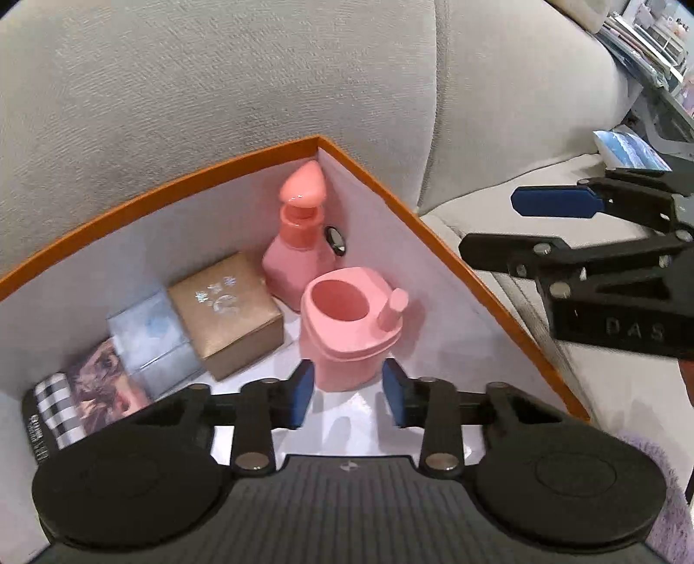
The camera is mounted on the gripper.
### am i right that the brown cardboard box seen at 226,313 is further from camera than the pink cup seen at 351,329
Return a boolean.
True

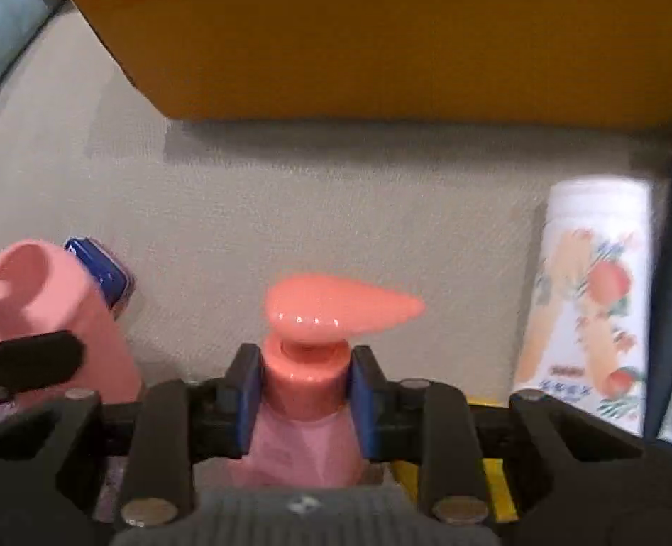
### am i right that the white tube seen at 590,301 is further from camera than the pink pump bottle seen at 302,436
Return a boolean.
True

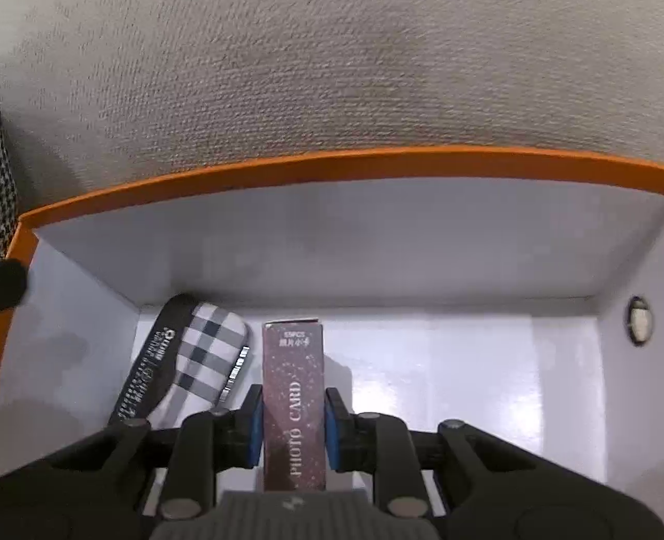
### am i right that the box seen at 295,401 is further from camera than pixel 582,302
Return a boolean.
False

